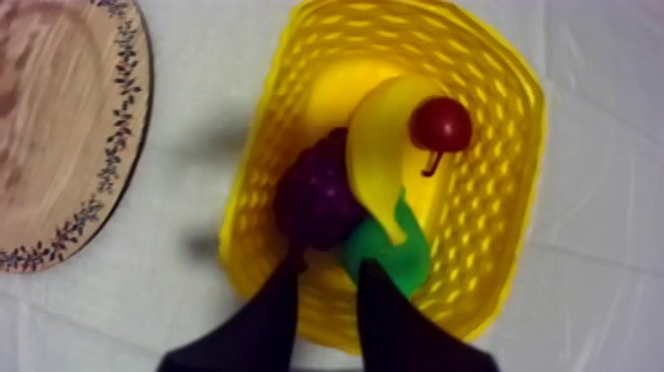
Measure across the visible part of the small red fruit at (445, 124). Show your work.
Real size ~ 4.7 cm
Edge pixels: (418, 145), (466, 108)
Size in pixels = sqrt((466 - 418)**2 + (145 - 108)**2) = 61 px
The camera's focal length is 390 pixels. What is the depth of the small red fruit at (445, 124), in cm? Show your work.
Depth = focal length * real size / size in pixels = 390 * 4.7 / 61 = 30.0 cm
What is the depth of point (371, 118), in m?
0.247
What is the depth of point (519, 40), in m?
0.333
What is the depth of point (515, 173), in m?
0.246
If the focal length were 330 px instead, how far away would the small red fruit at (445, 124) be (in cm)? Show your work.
Depth = focal length * real size / size in pixels = 330 * 4.7 / 61 = 25.4 cm
